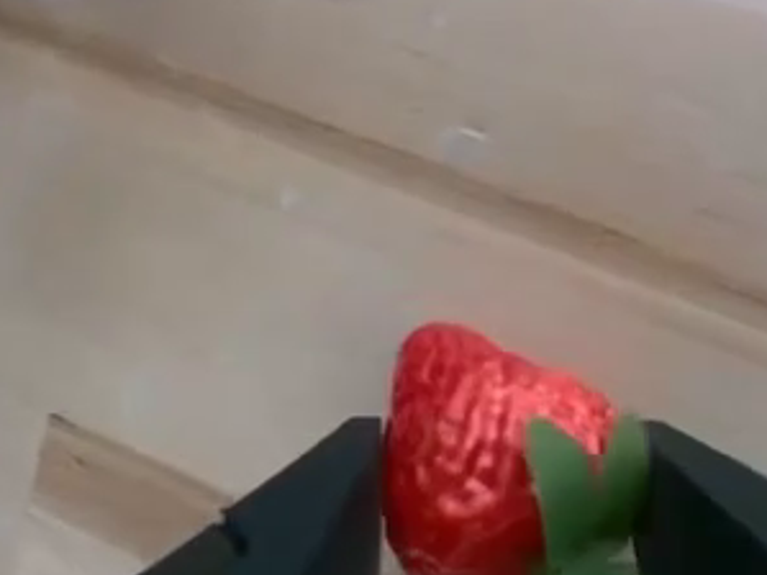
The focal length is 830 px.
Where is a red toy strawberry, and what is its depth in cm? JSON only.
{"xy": [511, 450], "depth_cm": 9.6}
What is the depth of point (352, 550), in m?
0.08
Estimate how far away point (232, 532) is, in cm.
7.2
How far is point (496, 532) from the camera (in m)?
0.09
